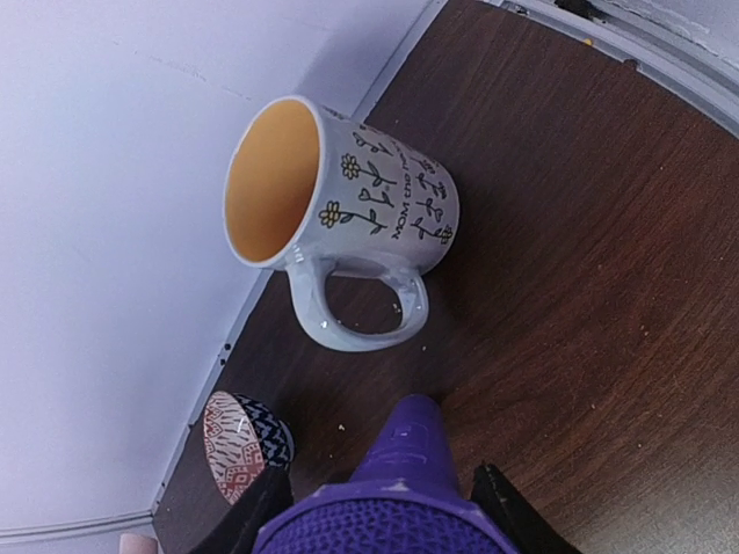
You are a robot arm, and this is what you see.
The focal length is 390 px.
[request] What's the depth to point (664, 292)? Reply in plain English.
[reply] The camera is separated from point (664, 292) by 0.161 m.
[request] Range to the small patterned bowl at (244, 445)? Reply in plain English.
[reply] The distance between the lens and the small patterned bowl at (244, 445) is 0.365 m.
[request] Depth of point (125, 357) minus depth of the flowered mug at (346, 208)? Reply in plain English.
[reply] Along the depth axis, point (125, 357) lies beyond the flowered mug at (346, 208) by 0.222 m.
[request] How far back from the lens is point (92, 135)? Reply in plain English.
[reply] Point (92, 135) lies at roughly 0.221 m from the camera.
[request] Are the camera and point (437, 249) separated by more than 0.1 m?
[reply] yes
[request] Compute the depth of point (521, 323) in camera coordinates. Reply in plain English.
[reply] Point (521, 323) has a depth from the camera of 0.214 m.
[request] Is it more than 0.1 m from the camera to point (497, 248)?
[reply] yes
